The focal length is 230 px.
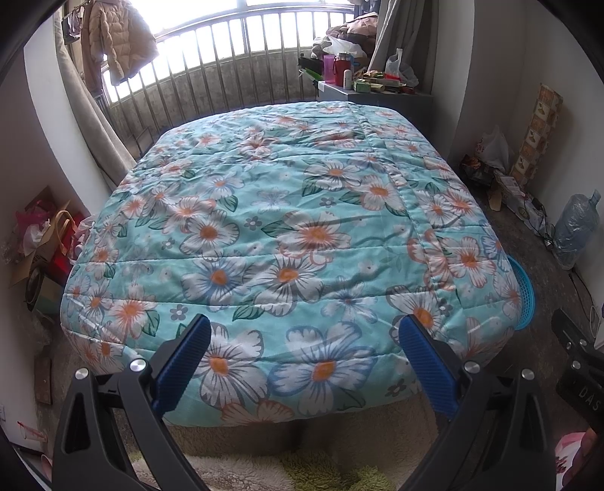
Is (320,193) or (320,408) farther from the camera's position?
(320,193)

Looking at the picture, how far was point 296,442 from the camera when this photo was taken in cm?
17.8

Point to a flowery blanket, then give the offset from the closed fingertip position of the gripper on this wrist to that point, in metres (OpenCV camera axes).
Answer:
(279,211), offset (-0.024, -0.081, 0.116)

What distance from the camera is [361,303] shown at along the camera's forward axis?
0.182 metres

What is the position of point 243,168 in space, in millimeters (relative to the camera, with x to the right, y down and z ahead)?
(-84, -123, 309)

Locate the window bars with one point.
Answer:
(234, 49)

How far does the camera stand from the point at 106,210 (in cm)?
28.2

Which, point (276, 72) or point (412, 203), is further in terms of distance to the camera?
point (276, 72)

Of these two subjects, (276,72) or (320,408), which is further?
(276,72)

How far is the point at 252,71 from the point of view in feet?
5.307

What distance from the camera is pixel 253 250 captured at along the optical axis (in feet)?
0.722

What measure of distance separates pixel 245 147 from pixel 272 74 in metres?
2.019

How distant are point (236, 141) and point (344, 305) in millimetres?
344

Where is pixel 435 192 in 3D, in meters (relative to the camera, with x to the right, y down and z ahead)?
(0.184, -0.086, 0.274)

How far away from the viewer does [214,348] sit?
159 mm

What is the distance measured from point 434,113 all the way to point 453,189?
4.057 ft

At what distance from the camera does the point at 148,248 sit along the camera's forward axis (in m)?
0.228

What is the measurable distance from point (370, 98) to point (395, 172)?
2.756 ft

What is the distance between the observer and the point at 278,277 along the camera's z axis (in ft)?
0.657
